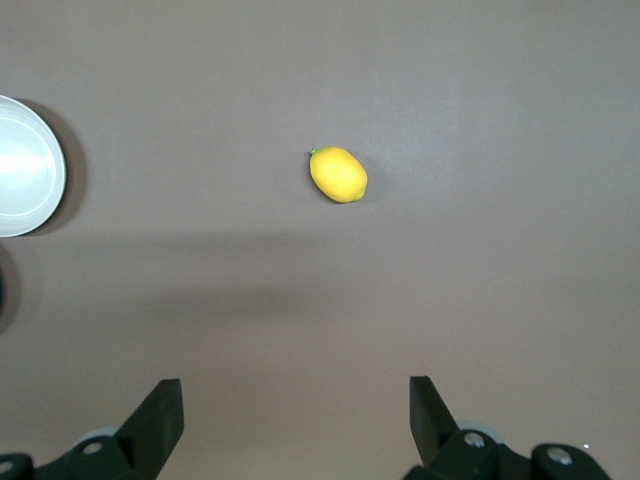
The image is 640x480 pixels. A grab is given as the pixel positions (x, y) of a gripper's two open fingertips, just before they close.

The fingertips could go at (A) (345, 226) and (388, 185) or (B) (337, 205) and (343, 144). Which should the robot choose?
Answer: B

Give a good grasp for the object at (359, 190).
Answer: [[315, 194], [358, 153]]

